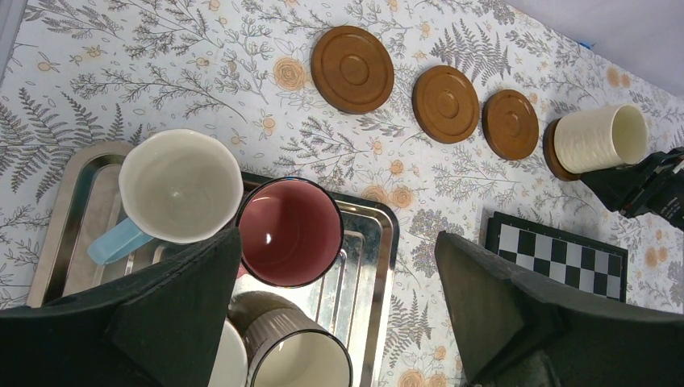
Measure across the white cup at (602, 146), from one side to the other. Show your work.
True size ≈ 9.2 cm
Edge pixels: (596, 108), (606, 168)
Size in the image = √((606 − 596)² + (168 − 108)²) = 61 px
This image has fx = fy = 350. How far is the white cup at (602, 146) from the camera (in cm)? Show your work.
Depth = focal length × true size ÷ size in the image = 350 × 9.2 ÷ 61 = 52.8 cm
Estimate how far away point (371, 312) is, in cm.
41.9
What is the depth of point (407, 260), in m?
0.448
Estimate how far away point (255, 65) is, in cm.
38.9
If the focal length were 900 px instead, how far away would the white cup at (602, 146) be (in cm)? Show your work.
Depth = focal length × true size ÷ size in the image = 900 × 9.2 ÷ 61 = 135.7 cm
